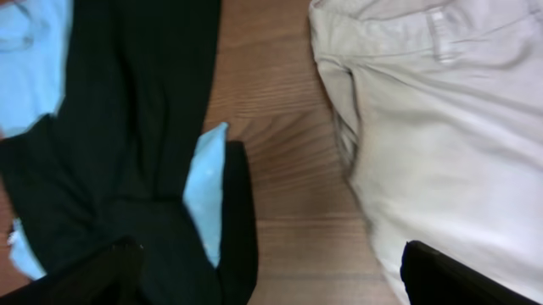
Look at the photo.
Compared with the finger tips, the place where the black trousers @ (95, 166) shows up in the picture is higher.
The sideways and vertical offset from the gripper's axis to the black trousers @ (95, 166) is 22.6 centimetres left and 9.7 centimetres down.
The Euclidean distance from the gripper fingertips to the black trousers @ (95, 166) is 34.0 centimetres.
